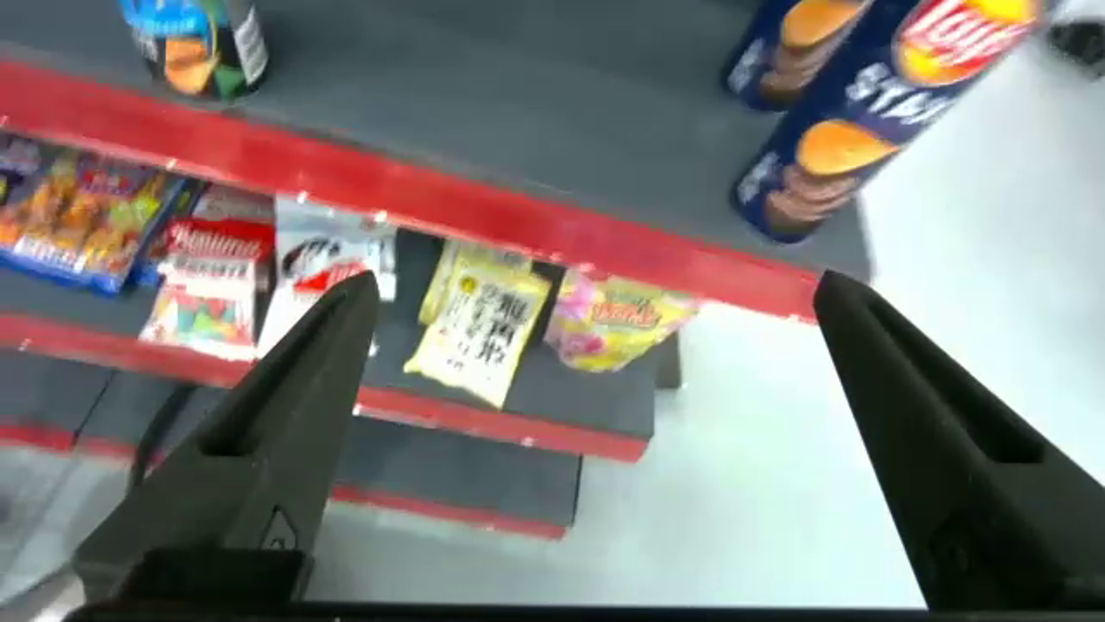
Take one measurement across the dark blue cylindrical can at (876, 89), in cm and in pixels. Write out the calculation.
Physical size ≈ 6.1 cm
Opposite edges: (840, 50), (918, 134)
Size in the image = √((918 - 840)² + (134 - 50)²) = 115 px
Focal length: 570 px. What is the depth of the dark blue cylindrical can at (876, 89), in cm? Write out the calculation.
Depth = focal length · physical size / size in the image = 570 · 6.1 / 115 = 30.2 cm
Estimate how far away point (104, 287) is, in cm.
66.2
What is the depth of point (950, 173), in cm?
203.1
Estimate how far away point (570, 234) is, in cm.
37.3
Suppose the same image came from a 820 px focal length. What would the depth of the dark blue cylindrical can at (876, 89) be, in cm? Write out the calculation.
Depth = focal length · physical size / size in the image = 820 · 6.1 / 115 = 43.5 cm
